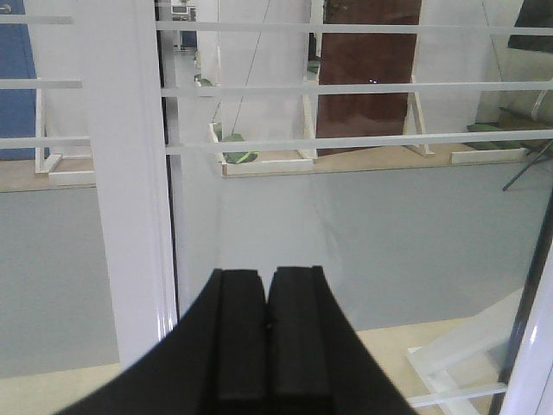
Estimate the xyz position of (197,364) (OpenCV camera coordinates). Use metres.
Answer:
(-0.012, 0.031, 0.076)

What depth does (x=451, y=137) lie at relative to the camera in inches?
21.84

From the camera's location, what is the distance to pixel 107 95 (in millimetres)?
460

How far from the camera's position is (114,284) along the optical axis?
541 millimetres

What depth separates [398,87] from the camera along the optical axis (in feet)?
1.691

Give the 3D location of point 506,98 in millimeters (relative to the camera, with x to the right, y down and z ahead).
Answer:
(309, -117, 554)

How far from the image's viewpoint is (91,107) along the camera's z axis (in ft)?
1.513

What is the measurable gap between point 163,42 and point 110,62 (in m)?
0.059

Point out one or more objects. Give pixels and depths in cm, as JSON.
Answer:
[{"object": "white upright stile", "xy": [130, 173], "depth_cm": 49.2}]

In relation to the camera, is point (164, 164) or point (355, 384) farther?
point (164, 164)

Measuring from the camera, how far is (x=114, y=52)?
0.444 meters

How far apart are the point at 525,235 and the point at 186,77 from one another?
22.57 inches

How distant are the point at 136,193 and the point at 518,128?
50.1cm

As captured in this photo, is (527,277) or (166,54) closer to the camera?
(166,54)

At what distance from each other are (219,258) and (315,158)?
0.598 feet

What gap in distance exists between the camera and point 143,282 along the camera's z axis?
0.549m

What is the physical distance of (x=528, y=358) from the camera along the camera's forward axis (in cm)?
73.9
